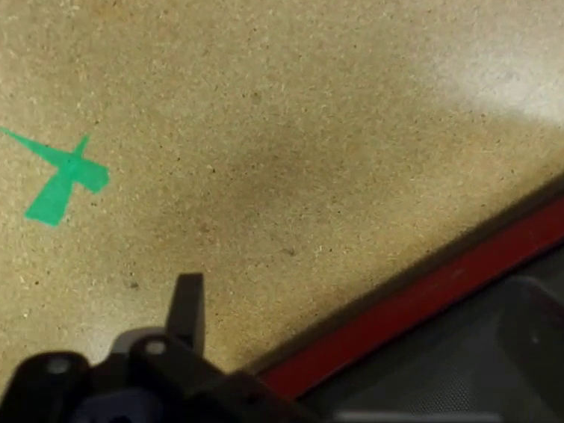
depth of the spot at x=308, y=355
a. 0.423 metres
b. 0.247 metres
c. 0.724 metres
a
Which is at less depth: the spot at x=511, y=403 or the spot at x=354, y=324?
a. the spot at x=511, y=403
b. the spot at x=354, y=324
a
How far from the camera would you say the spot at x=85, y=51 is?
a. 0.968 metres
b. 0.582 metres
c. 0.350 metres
c
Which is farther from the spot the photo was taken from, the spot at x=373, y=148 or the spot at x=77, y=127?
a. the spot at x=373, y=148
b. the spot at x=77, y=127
a
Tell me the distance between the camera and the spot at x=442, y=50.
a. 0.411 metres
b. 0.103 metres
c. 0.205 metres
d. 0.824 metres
a
